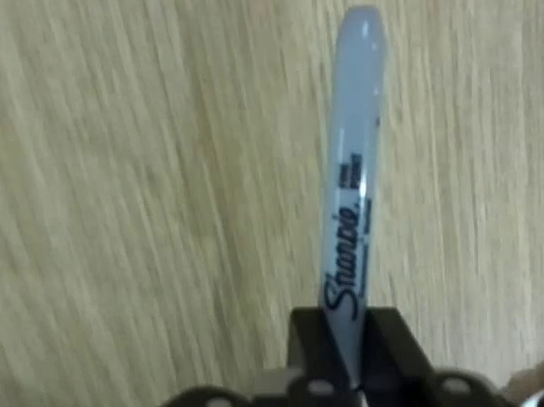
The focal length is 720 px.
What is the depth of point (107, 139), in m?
0.187
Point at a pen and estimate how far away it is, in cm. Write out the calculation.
Location: (353, 146)
Edges: (325, 194), (373, 198)
Size in the image = √((373 − 325)² + (198 − 194)²) = 48 px
Actual size ≈ 1.0 cm
Depth = focal length × actual size ÷ size in the image = 720 × 1.0 ÷ 48 = 15.0 cm
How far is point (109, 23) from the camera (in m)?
0.176
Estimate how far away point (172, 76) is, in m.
0.181
